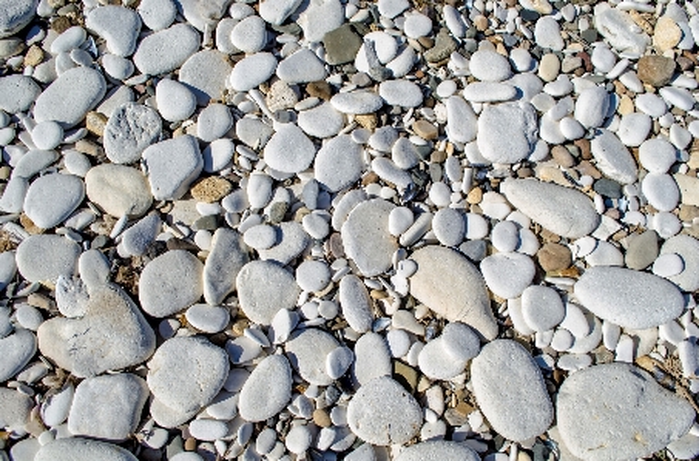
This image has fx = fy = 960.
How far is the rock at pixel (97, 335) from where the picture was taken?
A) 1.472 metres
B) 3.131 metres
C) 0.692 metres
C)
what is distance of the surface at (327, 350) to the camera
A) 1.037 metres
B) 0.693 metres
B)
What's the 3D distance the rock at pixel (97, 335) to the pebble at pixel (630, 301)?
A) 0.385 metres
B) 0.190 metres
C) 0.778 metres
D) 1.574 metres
A)
